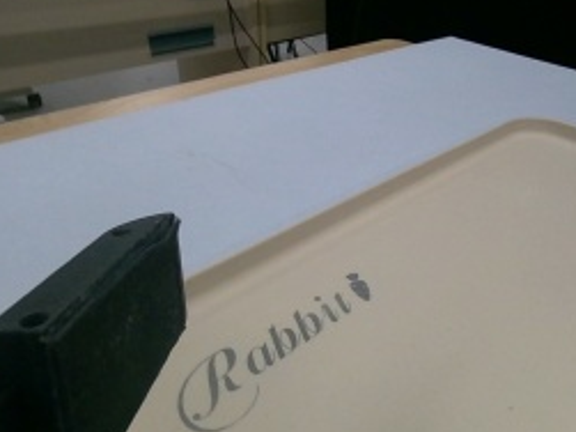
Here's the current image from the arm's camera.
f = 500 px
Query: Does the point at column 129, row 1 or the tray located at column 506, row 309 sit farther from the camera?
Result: point at column 129, row 1
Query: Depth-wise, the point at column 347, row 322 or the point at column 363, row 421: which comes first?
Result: point at column 363, row 421
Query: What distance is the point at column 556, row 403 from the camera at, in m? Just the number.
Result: 0.174
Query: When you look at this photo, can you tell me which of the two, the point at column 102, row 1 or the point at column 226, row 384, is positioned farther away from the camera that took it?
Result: point at column 102, row 1
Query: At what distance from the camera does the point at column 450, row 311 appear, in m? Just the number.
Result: 0.216
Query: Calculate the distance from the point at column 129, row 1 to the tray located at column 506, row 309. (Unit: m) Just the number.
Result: 1.353
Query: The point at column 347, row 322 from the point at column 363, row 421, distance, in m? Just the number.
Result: 0.048
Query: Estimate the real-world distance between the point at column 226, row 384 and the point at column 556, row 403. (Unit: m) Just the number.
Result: 0.123
